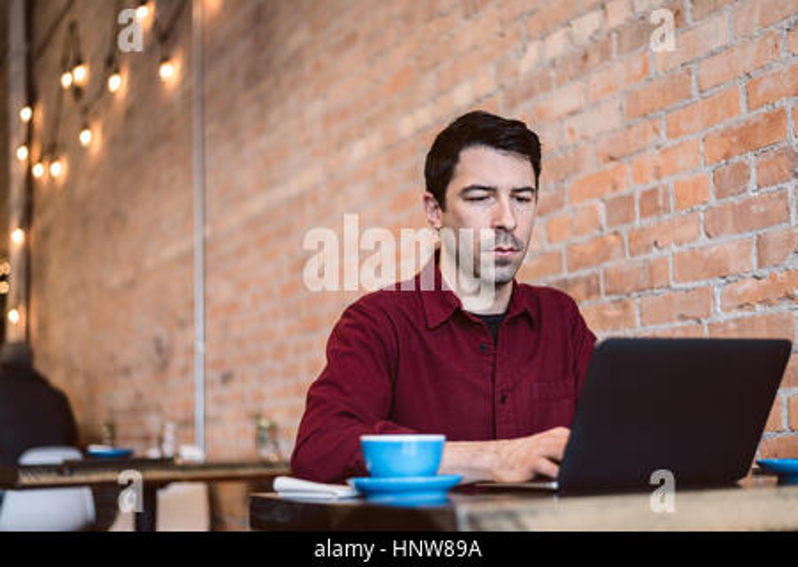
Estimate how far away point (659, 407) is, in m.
1.164
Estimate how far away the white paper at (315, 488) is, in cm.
124.7
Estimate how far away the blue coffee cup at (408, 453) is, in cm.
117.9
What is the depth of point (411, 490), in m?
1.122
